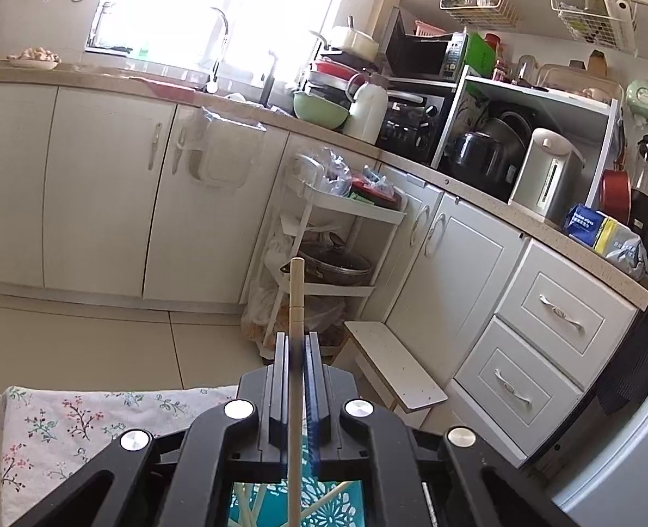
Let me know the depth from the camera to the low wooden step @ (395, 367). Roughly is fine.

Around 90 cm

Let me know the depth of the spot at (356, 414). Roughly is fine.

Around 8 cm

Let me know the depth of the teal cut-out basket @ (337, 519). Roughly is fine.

Around 20 cm

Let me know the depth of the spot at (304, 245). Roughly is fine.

Around 107 cm

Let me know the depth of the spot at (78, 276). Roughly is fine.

Around 88 cm

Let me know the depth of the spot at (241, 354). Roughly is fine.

Around 109 cm

